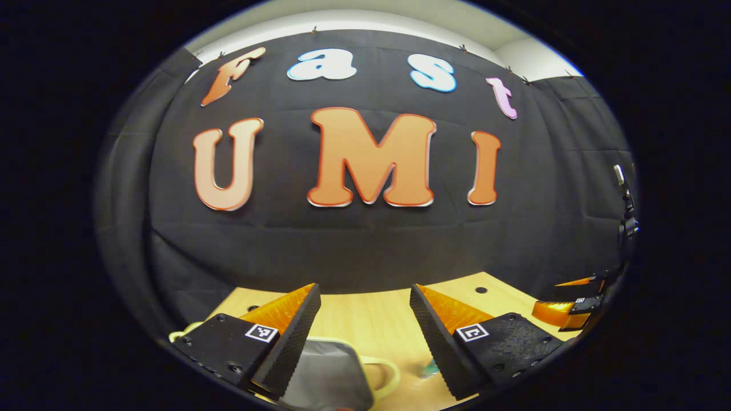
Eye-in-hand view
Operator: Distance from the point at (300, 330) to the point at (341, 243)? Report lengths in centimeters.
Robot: approx 42.8 cm
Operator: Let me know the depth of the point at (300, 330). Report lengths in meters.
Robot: Roughly 0.081 m from the viewpoint.
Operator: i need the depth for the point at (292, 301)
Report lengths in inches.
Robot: Its depth is about 4.2 in.
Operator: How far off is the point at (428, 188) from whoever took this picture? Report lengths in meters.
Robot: About 0.461 m from the camera.
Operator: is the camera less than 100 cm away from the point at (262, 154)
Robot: Yep.
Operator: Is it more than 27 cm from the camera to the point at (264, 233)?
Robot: Yep.
